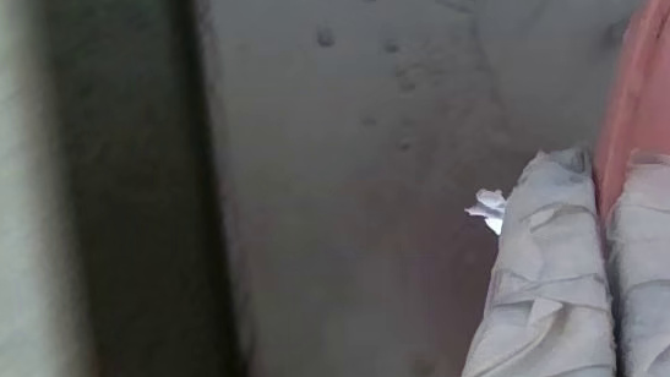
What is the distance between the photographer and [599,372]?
8.3cm

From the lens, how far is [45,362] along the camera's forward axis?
197mm

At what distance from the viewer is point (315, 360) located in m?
0.371

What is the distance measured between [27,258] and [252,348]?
183mm

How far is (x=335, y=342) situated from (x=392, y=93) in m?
0.120

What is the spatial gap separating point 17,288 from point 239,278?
0.178m

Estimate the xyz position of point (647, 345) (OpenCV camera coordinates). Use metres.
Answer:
(0.036, 0.018, 0.087)

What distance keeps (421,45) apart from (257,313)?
0.483 ft

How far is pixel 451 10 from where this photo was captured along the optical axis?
0.392m

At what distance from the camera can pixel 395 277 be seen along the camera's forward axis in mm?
380

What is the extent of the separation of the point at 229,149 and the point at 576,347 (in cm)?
29.8

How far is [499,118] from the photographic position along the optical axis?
1.285ft

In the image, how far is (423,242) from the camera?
383mm

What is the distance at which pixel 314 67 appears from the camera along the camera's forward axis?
0.381 metres

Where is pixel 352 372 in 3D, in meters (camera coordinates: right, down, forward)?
(0.009, 0.085, 0.371)

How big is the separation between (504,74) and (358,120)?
0.253ft

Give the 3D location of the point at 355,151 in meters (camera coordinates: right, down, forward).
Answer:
(0.011, -0.017, 0.382)

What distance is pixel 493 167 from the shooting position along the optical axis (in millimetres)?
391
